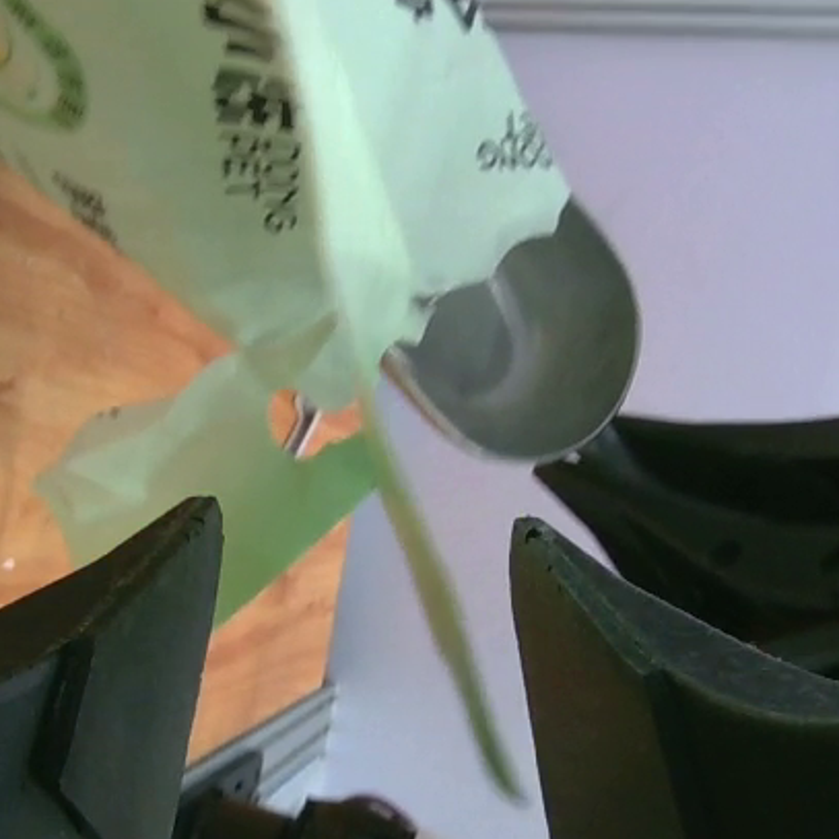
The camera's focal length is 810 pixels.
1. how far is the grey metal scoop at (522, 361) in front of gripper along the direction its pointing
10.3 centimeters
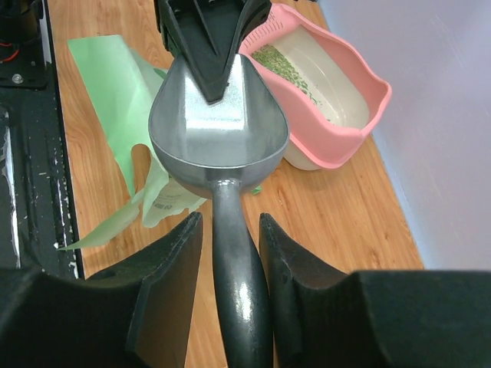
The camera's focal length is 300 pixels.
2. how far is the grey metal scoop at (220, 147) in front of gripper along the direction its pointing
6.3 centimeters
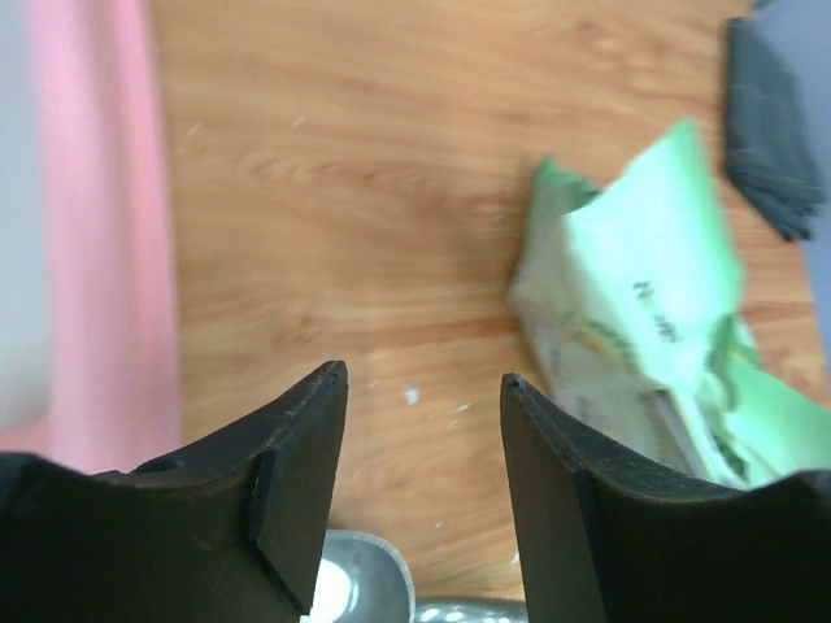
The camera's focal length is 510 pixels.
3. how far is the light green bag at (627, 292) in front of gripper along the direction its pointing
7.3 centimeters
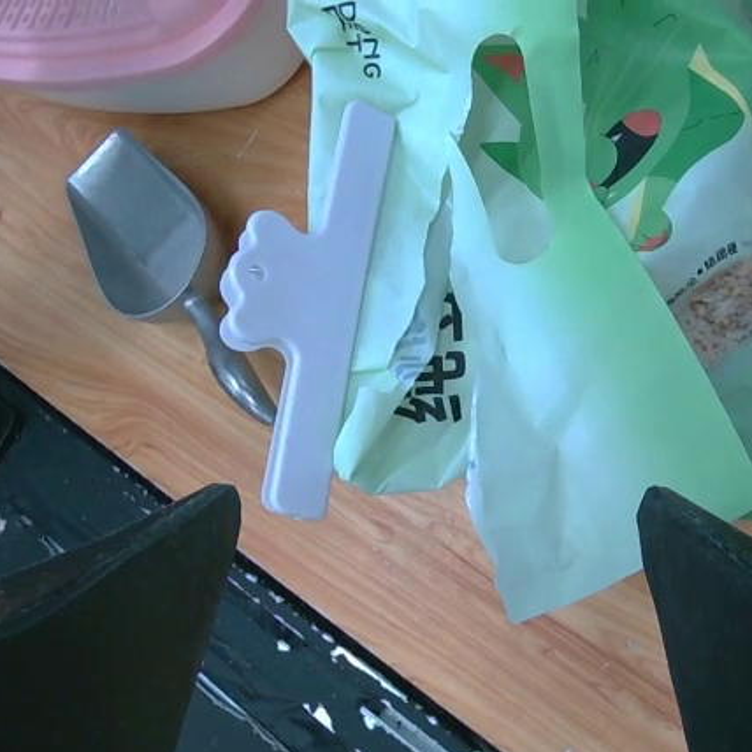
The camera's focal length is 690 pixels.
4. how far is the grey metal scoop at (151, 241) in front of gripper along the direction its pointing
28.1 centimeters
